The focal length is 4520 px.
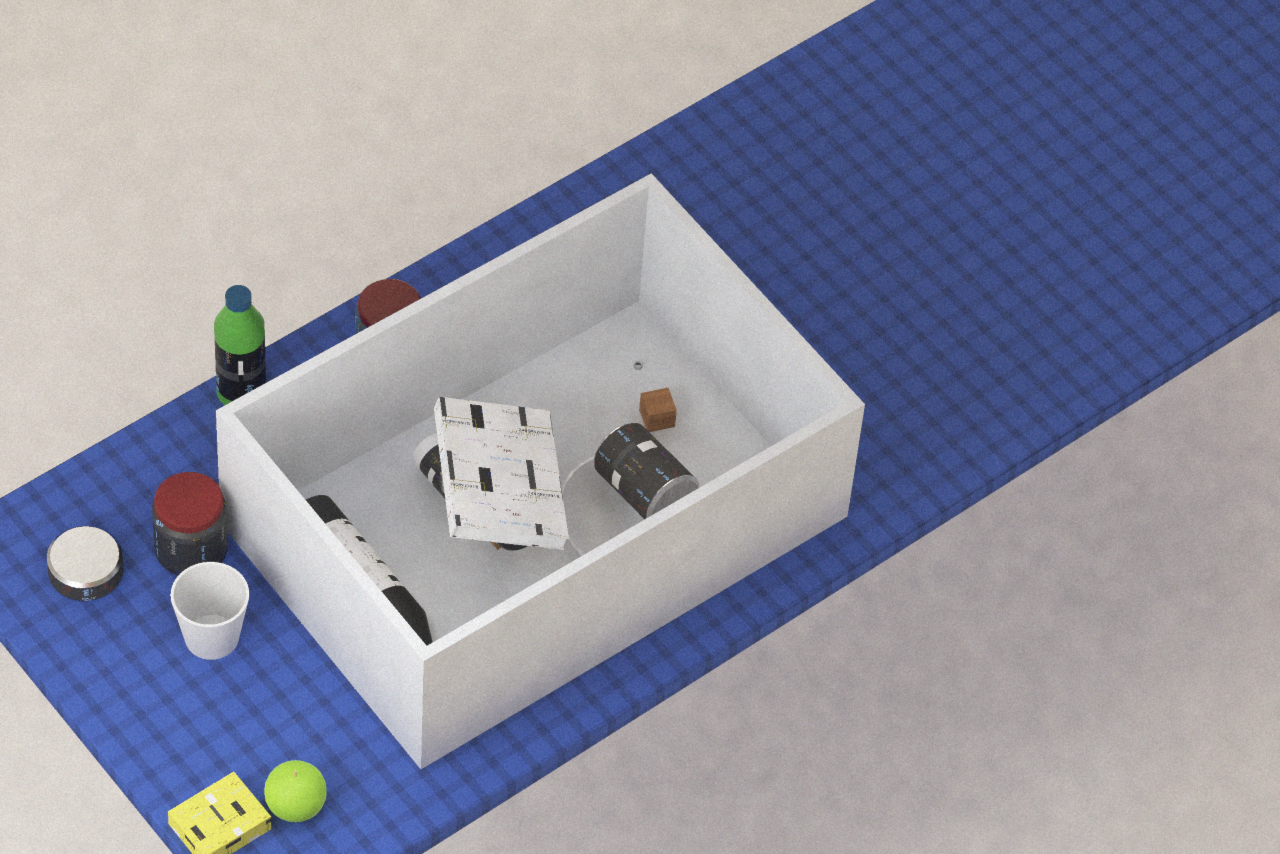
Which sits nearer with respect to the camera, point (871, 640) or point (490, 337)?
point (490, 337)

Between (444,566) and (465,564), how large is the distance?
0.02m

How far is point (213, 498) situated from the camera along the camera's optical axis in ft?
16.61

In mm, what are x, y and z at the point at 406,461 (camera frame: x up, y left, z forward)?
(-40, 270, 5227)

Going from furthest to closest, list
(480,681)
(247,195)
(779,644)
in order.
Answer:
(247,195) > (779,644) > (480,681)

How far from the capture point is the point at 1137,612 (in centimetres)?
589.8

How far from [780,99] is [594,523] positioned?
2.315 ft

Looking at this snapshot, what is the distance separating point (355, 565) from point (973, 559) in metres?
1.29

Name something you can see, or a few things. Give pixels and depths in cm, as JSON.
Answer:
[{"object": "can", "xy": [642, 469], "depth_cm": 509.2}, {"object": "box", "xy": [220, 818], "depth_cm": 490.5}]

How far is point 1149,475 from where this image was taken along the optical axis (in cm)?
602.8

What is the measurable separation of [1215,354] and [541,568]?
4.497ft

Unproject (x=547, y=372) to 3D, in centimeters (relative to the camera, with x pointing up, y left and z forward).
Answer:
(6.4, 10.9, 531.3)

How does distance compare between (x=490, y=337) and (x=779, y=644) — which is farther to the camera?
(x=779, y=644)

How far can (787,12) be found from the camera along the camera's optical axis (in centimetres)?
647.5

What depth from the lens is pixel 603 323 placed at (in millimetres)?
5360

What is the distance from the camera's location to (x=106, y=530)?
5153mm

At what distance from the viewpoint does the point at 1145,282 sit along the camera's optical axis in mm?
5442

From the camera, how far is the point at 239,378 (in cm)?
521.1
